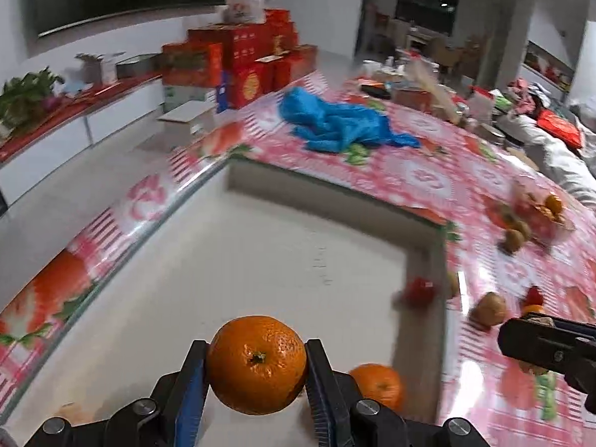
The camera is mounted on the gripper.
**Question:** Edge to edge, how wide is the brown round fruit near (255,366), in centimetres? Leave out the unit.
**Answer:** 3.5

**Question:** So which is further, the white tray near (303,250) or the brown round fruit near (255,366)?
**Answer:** white tray

